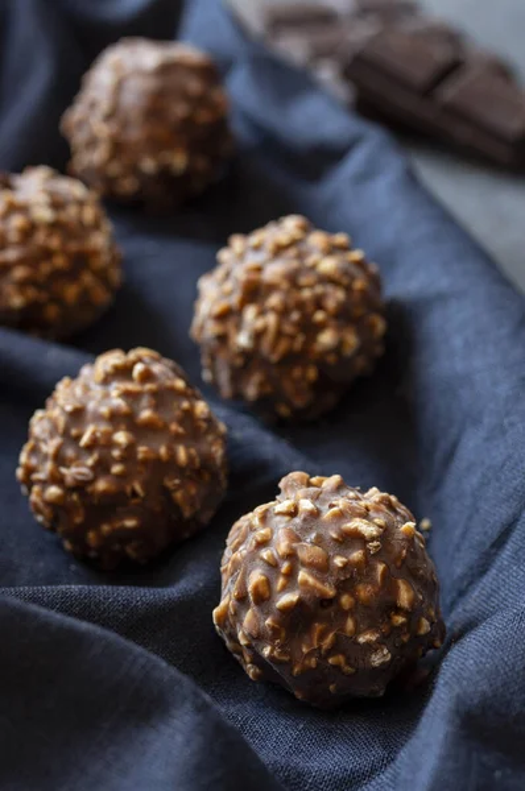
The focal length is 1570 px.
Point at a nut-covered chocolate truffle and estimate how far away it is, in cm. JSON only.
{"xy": [327, 591], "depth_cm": 22.1}
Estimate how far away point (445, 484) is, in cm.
26.7
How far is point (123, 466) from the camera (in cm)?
24.8
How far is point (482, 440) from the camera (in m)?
0.261
